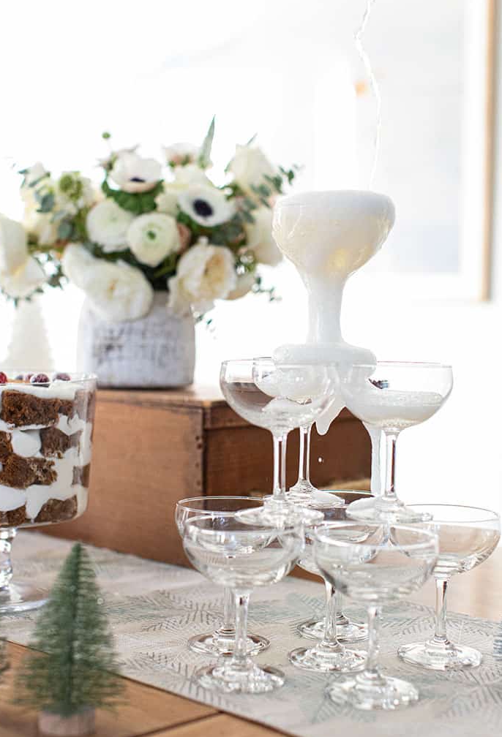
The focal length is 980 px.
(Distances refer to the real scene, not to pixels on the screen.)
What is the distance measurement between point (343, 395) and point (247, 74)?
2.43m

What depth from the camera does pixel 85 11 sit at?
3.51m

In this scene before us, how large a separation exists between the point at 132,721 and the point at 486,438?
189cm

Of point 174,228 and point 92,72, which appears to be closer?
point 174,228

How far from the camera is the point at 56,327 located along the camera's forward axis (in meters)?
3.68

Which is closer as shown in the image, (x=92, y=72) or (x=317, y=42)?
(x=317, y=42)

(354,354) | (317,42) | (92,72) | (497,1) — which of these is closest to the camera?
(354,354)

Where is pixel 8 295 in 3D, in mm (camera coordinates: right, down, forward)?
(-369, -111, 1495)

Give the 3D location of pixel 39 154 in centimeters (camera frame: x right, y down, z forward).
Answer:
(-79, -80, 366)

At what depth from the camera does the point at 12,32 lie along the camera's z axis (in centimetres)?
361

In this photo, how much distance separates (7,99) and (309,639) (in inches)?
121

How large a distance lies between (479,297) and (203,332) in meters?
1.10

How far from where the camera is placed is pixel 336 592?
92 cm

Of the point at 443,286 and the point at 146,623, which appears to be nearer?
the point at 146,623

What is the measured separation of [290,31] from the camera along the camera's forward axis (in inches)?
114

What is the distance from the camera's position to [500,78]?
239 centimetres

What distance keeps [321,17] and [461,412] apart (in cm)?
120

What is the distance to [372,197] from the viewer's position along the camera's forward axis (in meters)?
0.93

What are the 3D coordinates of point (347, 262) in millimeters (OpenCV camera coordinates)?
(93, -103, 956)

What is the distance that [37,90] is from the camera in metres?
3.64

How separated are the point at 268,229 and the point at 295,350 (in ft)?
1.99

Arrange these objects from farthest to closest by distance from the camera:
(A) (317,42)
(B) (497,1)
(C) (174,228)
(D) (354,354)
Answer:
(A) (317,42) > (B) (497,1) > (C) (174,228) > (D) (354,354)

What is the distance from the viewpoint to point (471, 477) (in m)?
2.51
